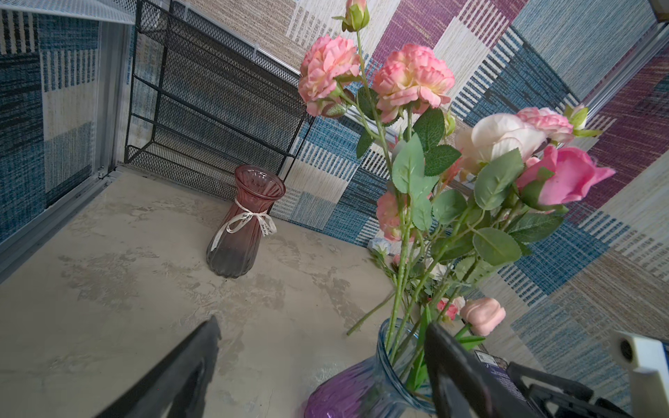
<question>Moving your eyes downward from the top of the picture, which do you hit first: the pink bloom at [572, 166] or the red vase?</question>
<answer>the pink bloom</answer>
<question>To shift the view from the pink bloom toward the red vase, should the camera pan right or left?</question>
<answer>left</answer>
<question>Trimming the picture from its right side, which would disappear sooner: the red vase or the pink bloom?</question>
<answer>the pink bloom</answer>
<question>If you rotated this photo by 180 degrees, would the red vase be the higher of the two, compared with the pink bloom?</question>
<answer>yes</answer>
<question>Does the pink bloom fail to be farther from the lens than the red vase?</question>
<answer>yes</answer>
